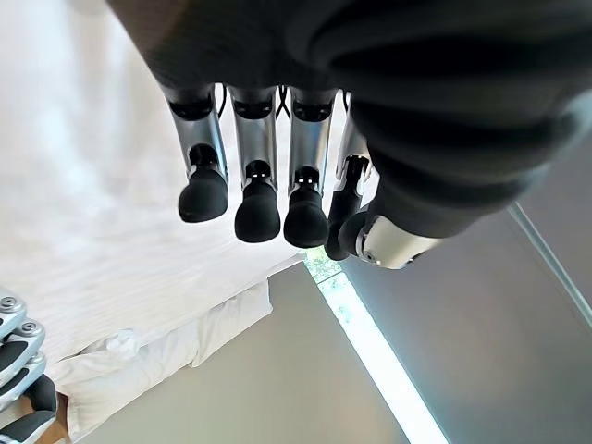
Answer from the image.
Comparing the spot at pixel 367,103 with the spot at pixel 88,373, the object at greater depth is the spot at pixel 88,373.
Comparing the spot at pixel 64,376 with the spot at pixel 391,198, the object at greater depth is the spot at pixel 64,376.
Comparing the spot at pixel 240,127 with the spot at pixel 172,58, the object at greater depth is the spot at pixel 240,127.
